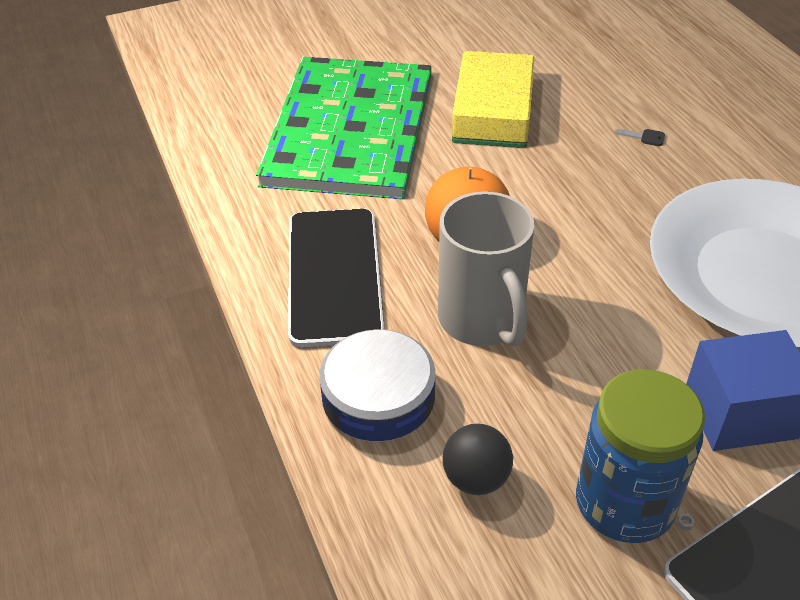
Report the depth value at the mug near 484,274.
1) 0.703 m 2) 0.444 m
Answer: 1
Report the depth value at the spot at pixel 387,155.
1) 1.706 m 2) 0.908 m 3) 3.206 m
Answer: 2
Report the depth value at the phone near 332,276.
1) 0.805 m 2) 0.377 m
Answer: 1
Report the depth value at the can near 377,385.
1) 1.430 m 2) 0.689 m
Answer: 2
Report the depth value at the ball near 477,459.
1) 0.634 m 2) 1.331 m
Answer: 1
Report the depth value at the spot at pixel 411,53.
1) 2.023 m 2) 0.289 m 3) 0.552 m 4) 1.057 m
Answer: 4
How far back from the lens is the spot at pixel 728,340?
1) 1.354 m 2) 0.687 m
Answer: 2
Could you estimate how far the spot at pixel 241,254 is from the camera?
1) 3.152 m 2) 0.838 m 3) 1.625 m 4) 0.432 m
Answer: 2
